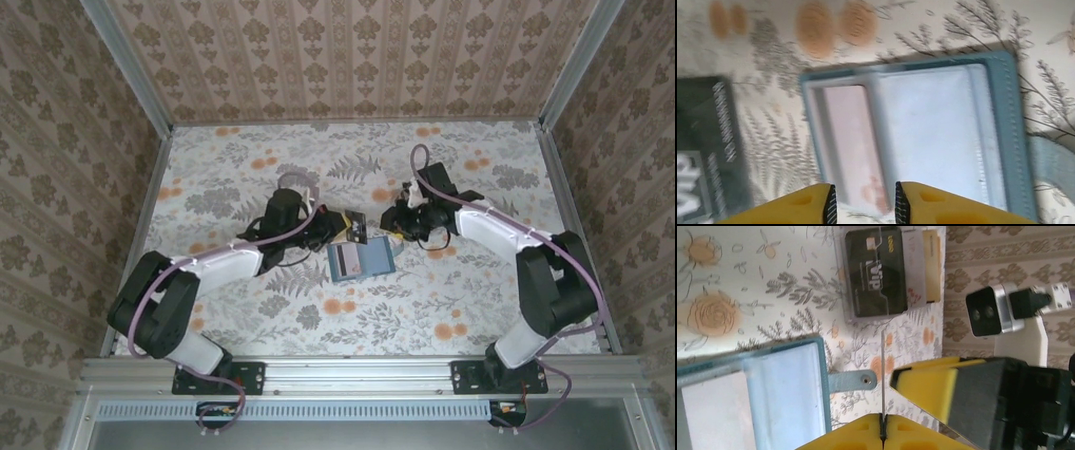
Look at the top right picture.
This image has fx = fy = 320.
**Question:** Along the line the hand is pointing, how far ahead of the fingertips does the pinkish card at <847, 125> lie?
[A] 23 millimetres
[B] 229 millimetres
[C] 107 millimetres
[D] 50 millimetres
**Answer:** C

